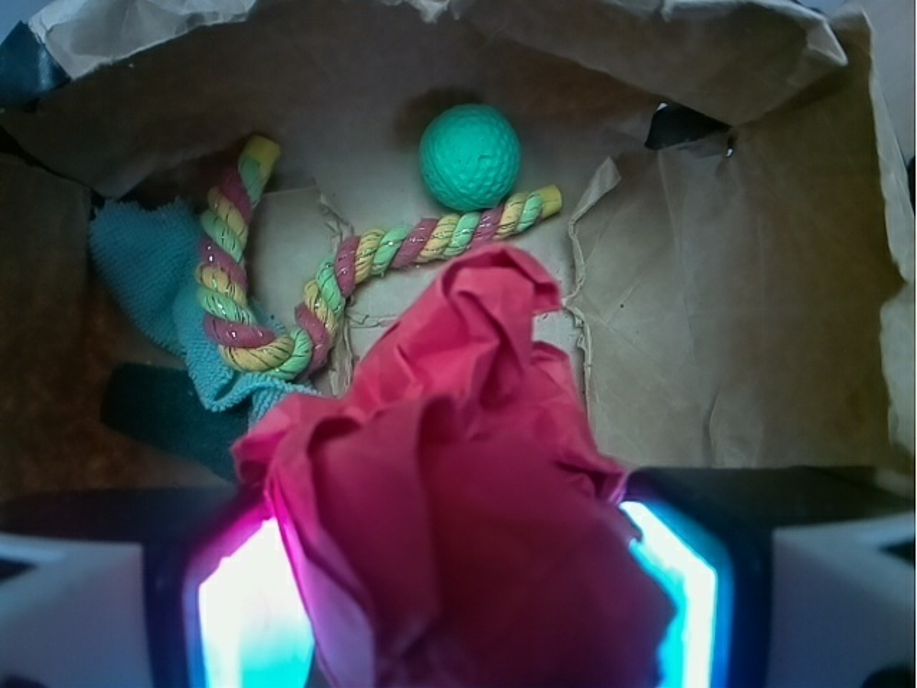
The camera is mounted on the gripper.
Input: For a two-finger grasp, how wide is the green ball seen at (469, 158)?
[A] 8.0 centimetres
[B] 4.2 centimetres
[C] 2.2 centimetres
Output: [B]
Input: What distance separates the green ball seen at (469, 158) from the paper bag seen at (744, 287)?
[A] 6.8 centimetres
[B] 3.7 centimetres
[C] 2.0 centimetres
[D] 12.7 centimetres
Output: [D]
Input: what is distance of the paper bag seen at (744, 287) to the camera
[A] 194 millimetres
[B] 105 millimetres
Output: [A]
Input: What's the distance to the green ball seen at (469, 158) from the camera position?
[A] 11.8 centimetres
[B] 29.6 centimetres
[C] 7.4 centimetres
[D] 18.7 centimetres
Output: [D]
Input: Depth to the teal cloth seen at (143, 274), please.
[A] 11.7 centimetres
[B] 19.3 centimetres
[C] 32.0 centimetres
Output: [B]
